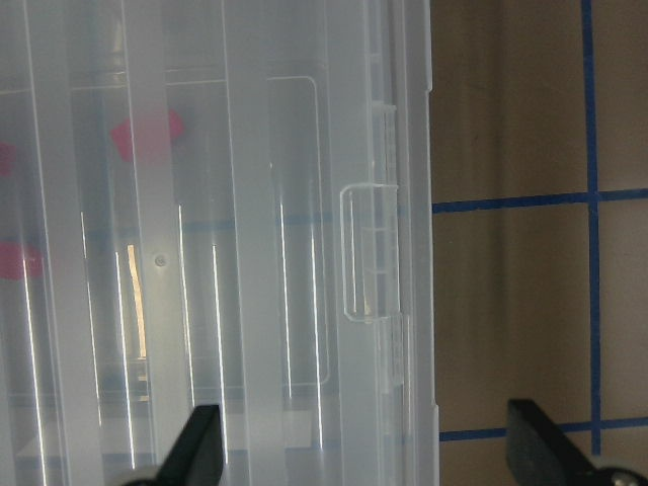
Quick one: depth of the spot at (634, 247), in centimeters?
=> 47.0 centimeters
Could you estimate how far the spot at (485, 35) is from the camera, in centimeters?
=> 44.9 centimeters
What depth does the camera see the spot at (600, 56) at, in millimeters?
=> 452 millimeters
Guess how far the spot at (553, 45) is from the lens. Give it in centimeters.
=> 45.0 centimeters
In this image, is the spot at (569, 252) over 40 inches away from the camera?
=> no
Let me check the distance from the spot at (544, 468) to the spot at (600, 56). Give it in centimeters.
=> 46.0 centimeters
